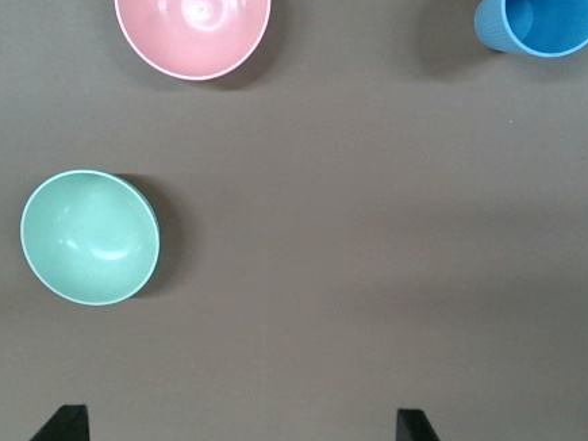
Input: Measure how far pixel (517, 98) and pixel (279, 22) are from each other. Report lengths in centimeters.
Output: Around 24.2 cm.
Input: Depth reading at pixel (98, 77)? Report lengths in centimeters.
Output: I'd estimate 51.4 cm.
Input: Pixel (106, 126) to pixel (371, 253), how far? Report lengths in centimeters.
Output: 30.1 cm
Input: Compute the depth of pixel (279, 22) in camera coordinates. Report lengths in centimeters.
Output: It's roughly 50.0 cm from the lens.
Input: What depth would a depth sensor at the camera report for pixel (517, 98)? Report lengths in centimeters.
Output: I'd say 51.4 cm.
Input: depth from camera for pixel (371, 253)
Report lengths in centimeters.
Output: Looks like 55.0 cm.
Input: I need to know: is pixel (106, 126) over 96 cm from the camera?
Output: No.
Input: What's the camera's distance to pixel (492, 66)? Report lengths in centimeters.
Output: Depth: 50.7 cm.
